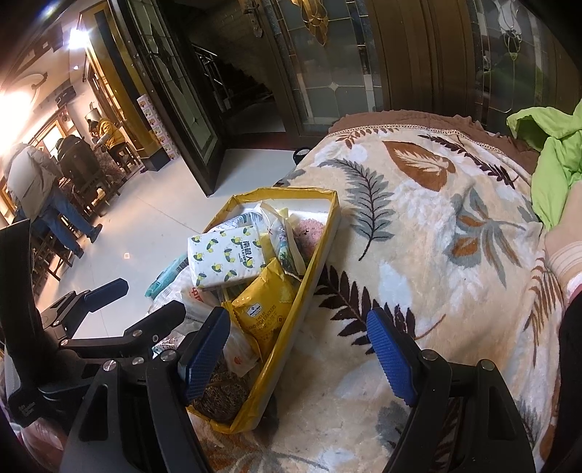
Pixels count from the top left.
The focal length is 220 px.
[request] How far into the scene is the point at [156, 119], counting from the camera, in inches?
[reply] around 66.3 inches
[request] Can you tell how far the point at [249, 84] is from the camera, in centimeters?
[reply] around 308.1 centimeters
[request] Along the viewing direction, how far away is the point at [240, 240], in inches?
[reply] around 8.5 inches
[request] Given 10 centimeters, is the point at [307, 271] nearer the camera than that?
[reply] no
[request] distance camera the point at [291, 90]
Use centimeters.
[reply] around 102.1 centimeters
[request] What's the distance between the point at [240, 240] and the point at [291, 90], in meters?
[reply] around 1.194 meters
